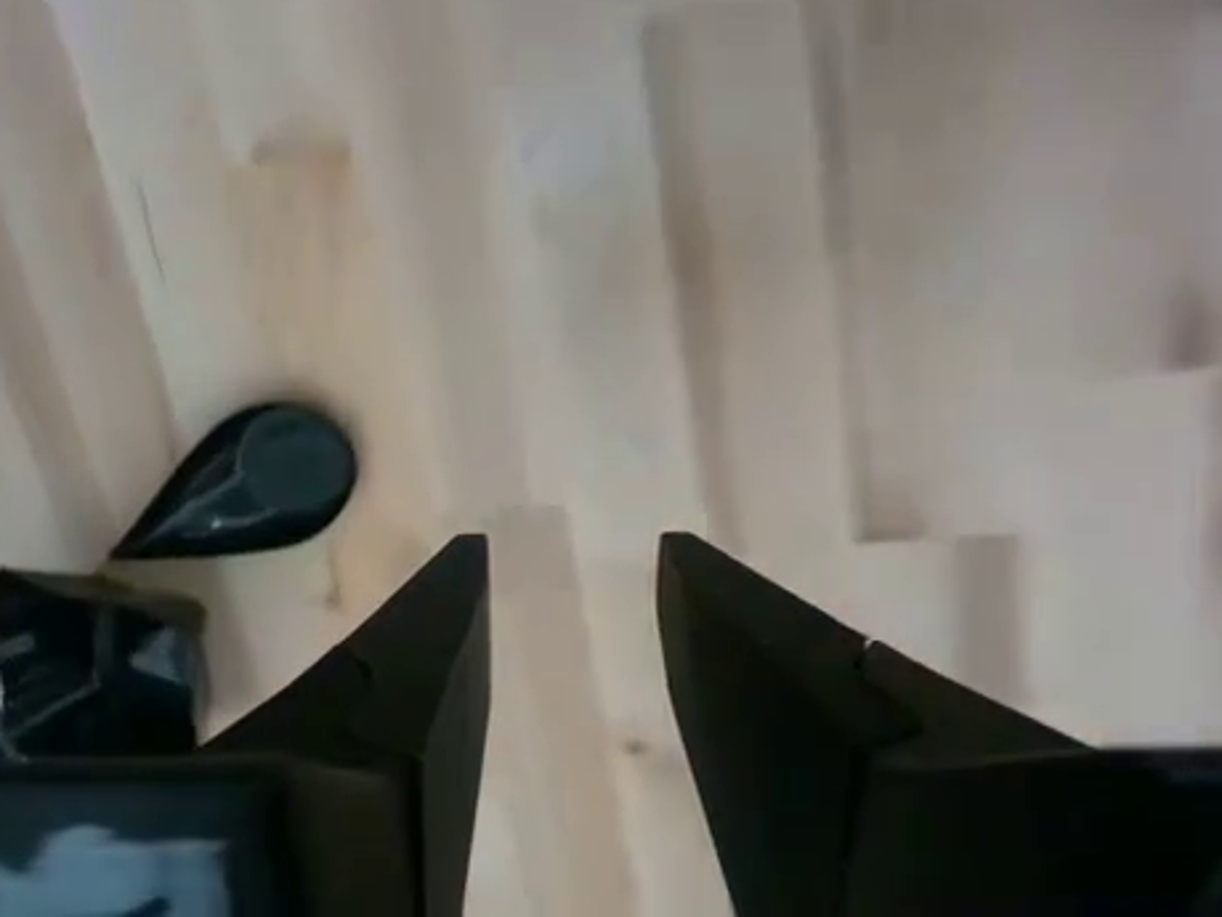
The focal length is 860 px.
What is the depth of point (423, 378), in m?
0.284
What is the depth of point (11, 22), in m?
0.278
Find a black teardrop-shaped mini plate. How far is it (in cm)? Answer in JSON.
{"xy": [253, 495], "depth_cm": 29.7}
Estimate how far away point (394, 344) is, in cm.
28.1
